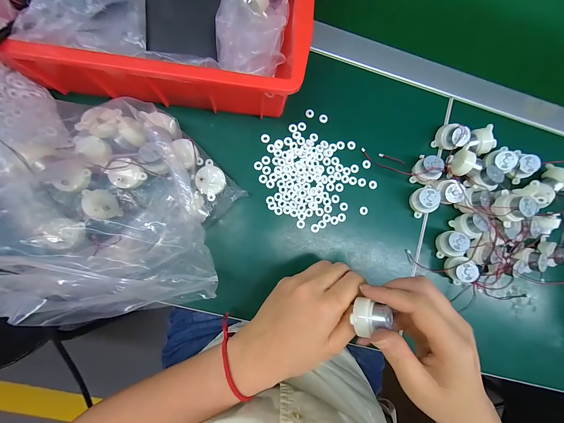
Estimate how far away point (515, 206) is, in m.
0.271
